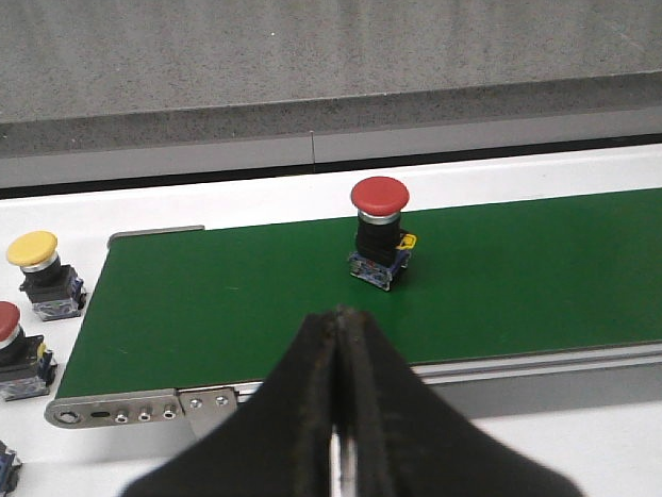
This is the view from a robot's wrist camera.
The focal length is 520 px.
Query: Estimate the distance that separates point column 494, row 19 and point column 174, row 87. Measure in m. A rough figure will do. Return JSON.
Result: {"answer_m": 0.41}
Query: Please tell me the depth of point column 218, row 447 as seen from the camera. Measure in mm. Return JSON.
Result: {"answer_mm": 68}
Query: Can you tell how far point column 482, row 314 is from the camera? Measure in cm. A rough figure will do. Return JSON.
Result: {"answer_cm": 35}
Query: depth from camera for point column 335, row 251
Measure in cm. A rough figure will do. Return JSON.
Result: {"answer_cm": 41}
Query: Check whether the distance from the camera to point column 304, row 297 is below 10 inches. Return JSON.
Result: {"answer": false}
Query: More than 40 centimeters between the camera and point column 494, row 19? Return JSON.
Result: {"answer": true}
